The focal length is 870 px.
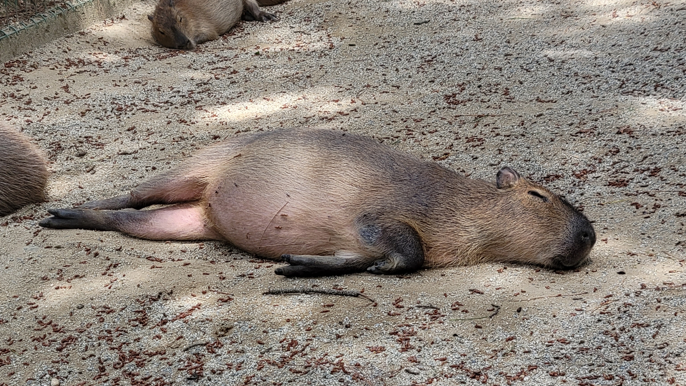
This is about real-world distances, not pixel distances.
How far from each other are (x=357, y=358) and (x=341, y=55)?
3937mm

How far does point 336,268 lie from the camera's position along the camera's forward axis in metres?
3.52

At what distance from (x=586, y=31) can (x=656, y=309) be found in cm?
357

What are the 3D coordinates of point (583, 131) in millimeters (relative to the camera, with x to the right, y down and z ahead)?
(1328, -337, 4797)

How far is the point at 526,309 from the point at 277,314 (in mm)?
912

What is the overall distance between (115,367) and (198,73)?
151 inches

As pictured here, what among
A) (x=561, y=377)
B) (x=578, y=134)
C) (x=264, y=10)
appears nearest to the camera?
(x=561, y=377)

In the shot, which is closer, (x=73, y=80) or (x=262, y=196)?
(x=262, y=196)

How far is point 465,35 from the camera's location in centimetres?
659

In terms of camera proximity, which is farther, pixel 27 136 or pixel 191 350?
pixel 27 136

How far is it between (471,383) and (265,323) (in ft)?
2.60

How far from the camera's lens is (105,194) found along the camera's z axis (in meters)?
4.52

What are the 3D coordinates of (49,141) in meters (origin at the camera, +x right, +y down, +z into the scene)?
(-1.79, -0.32, 5.28)

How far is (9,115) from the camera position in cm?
563

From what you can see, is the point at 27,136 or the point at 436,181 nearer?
the point at 436,181

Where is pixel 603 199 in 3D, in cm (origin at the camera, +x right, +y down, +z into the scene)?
(122, 3, 409)

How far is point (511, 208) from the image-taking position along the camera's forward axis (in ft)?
12.1

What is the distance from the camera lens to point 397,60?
20.7 feet

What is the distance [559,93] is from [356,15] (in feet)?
8.15

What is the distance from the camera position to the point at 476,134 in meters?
4.93

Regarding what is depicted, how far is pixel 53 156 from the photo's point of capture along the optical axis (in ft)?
16.6

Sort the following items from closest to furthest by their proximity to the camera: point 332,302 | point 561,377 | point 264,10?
point 561,377, point 332,302, point 264,10

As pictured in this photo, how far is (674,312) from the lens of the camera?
306 centimetres
